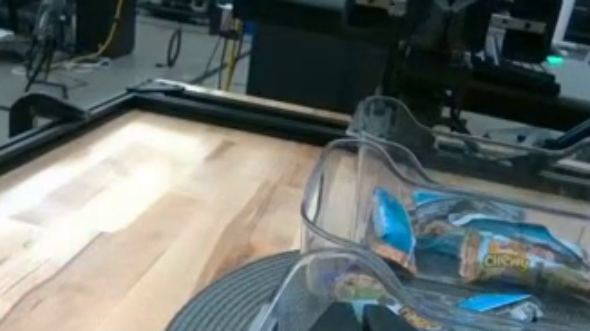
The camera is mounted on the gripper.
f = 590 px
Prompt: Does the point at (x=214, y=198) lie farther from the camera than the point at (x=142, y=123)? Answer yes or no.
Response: No.

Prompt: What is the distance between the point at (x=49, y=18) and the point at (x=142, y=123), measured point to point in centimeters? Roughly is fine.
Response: Around 315 cm.

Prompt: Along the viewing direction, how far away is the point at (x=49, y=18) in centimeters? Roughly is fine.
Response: Around 333 cm.

